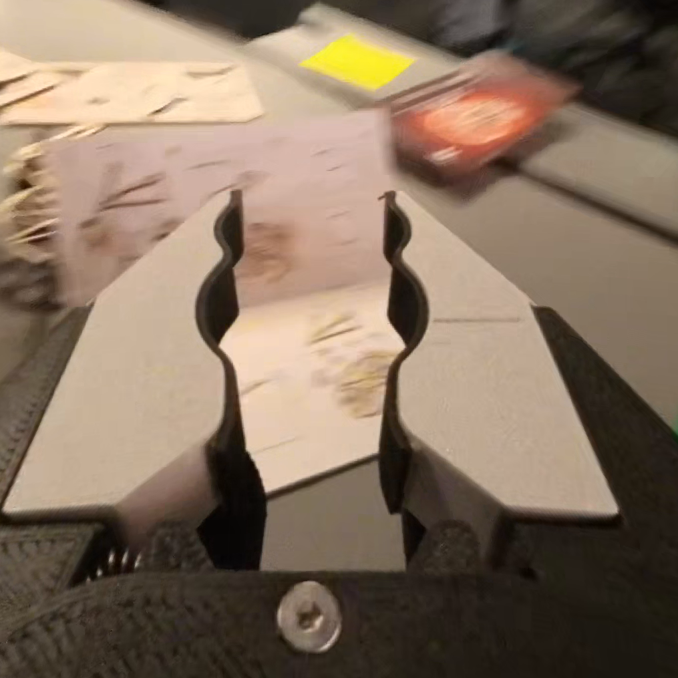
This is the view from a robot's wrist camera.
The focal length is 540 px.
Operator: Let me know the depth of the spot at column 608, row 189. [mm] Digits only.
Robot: 391
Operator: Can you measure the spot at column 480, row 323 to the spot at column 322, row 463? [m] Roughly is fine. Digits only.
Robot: 0.13
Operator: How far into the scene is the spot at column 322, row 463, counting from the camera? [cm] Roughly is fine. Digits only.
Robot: 21
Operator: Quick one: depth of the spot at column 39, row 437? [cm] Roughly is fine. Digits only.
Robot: 7
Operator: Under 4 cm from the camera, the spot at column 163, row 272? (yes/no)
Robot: No
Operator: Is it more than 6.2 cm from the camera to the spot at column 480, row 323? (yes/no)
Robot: Yes
